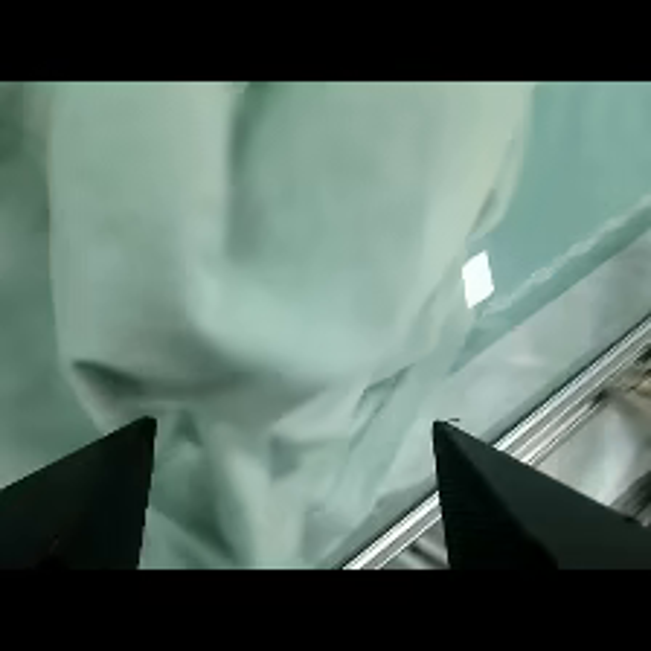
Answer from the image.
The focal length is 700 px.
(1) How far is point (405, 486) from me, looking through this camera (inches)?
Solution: ~14.1 in
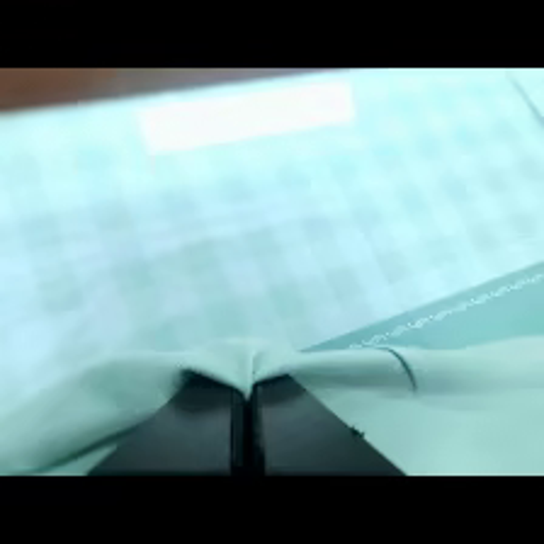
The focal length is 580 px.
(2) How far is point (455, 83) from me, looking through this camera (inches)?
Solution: ~35.8 in
